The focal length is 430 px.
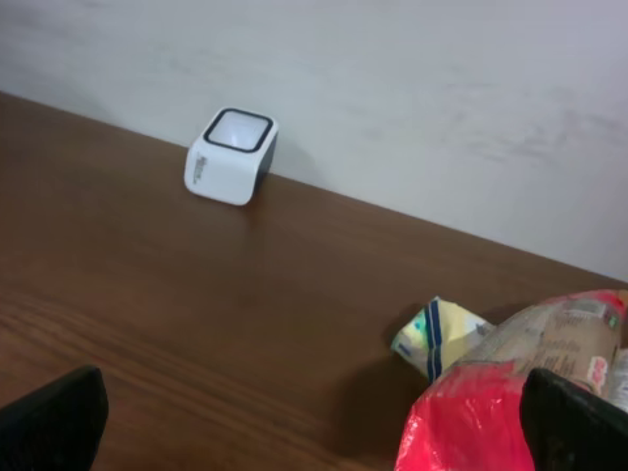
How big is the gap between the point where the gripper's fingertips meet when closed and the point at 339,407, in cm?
23.0

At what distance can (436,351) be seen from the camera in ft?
1.083

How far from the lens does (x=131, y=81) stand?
0.658 metres

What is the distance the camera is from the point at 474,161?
57.8 cm

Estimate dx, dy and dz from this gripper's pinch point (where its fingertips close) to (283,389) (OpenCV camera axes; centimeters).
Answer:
(-2.2, 7.7, 21.4)

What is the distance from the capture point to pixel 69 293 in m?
0.347

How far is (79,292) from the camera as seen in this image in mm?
351

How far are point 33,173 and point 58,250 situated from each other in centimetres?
17.8

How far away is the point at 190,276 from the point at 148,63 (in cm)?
40.7

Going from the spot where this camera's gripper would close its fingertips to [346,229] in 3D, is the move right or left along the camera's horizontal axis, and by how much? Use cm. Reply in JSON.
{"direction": "right", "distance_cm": 4.2}

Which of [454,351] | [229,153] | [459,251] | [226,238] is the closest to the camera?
[454,351]

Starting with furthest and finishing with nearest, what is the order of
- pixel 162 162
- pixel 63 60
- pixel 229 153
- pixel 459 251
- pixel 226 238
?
pixel 63 60 → pixel 162 162 → pixel 459 251 → pixel 229 153 → pixel 226 238

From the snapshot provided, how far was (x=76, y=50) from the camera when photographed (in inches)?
25.97

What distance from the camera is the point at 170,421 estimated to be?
0.881ft

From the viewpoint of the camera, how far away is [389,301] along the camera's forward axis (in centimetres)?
43.2

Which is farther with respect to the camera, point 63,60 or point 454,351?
point 63,60

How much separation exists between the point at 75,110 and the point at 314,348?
2.018 ft

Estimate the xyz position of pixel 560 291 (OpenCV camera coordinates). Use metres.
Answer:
(0.309, 0.070, 0.530)

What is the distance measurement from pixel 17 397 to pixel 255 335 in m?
0.164

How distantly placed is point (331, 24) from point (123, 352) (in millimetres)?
465

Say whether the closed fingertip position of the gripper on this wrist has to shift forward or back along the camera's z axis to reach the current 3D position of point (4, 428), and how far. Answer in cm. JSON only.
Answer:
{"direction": "back", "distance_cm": 3.0}

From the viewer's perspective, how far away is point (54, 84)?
0.694m

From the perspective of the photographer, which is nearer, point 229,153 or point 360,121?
point 229,153

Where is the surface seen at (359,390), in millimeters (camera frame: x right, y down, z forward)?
(34, 118, 323)

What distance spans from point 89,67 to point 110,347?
1.773 feet

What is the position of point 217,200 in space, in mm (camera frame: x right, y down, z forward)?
(-123, -44, 541)

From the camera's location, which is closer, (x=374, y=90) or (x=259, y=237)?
(x=259, y=237)
